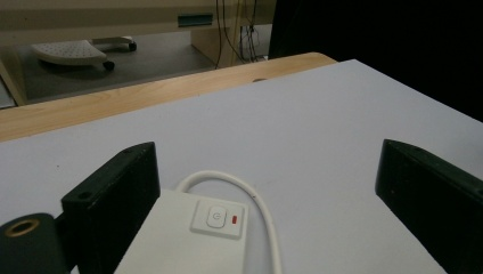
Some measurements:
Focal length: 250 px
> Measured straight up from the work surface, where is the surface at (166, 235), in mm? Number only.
26
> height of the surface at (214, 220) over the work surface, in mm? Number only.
27
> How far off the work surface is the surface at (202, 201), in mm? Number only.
26
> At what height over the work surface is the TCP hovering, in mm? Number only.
121
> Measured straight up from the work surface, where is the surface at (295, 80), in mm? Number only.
0
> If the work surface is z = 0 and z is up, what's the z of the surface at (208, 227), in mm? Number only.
27
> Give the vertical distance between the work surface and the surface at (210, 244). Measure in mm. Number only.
26
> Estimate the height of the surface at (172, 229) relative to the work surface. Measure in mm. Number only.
26
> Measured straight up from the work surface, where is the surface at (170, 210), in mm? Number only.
25
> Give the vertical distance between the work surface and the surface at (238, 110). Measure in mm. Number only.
0
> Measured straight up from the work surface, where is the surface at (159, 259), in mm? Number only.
26
